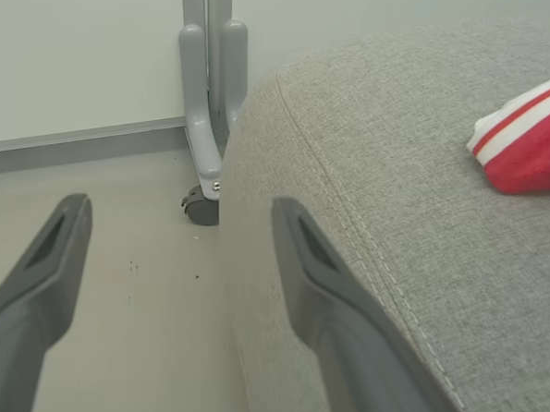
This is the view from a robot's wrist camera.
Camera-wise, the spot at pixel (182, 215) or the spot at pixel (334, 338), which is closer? The spot at pixel (334, 338)
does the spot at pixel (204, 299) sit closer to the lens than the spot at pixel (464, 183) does Nope
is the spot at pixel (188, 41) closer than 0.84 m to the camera Yep
